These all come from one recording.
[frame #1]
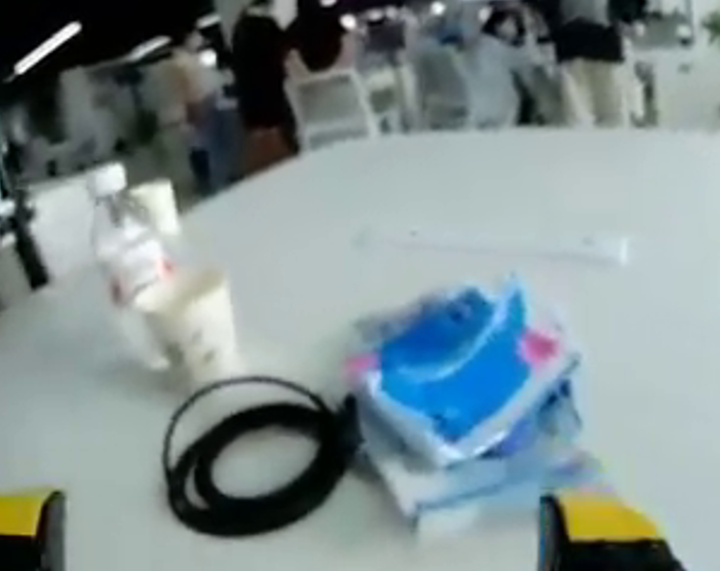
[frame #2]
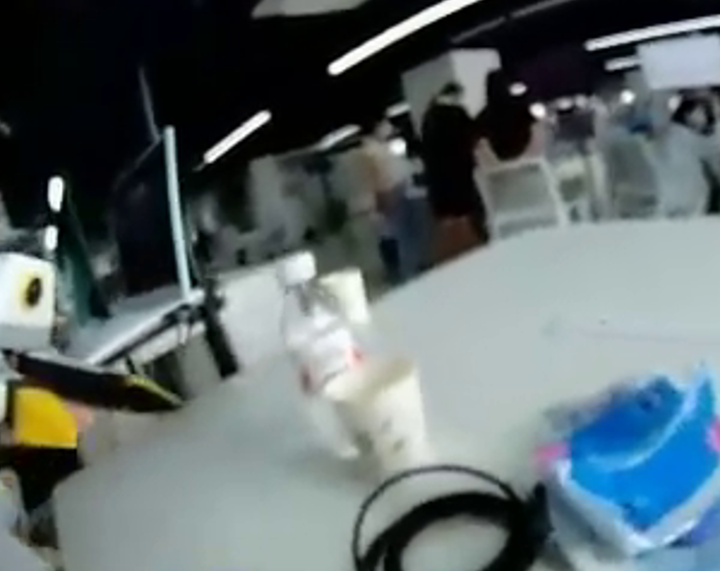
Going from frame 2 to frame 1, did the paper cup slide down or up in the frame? Up.
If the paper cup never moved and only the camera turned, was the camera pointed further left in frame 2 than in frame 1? Yes.
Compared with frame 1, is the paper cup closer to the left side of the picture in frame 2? No.
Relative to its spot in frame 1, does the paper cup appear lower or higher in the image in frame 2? Lower.
